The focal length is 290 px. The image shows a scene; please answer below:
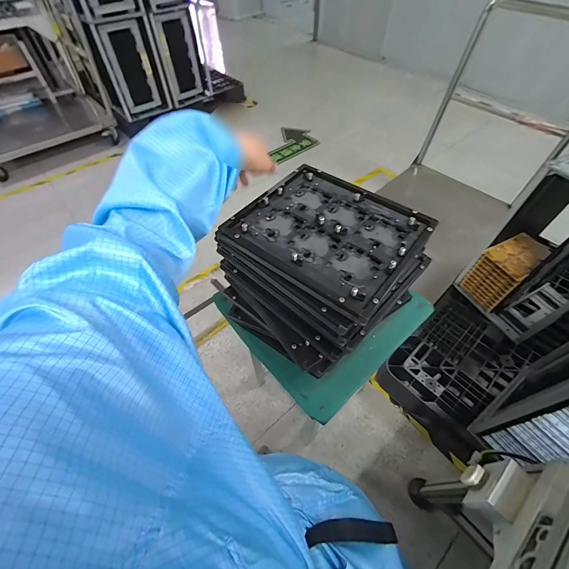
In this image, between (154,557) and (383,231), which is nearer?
(154,557)

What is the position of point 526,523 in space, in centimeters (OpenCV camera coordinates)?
(34.4, 34.0, 41.9)

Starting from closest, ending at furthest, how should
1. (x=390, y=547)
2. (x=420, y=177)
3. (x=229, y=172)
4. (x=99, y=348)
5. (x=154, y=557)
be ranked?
(x=154, y=557) → (x=99, y=348) → (x=229, y=172) → (x=390, y=547) → (x=420, y=177)

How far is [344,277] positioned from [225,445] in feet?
0.855

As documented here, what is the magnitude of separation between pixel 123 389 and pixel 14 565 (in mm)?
103

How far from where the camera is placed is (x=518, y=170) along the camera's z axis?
167.5 centimetres

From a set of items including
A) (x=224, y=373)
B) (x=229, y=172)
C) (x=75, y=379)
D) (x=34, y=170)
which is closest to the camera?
(x=75, y=379)

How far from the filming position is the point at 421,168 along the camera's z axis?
1.664 meters

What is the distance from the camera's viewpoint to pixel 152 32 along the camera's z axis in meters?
1.768

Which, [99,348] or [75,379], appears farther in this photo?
[99,348]

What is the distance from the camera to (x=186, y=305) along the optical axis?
133.5 centimetres

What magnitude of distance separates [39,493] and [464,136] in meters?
2.446

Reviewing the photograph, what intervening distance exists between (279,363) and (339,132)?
7.507ft

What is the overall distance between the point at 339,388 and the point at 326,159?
1.929 metres

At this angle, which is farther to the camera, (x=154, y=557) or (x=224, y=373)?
(x=224, y=373)

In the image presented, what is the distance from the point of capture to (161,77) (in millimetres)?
2023

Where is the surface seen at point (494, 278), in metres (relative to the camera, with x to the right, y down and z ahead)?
(0.739, -0.019, 1.034)

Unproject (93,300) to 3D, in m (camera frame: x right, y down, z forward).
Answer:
(-0.147, 0.012, 0.227)

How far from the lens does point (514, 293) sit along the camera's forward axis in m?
1.066

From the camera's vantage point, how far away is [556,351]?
904 mm

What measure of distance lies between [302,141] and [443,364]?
1745 millimetres

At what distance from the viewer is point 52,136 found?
1862 millimetres

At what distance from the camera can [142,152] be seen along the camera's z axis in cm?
32.7
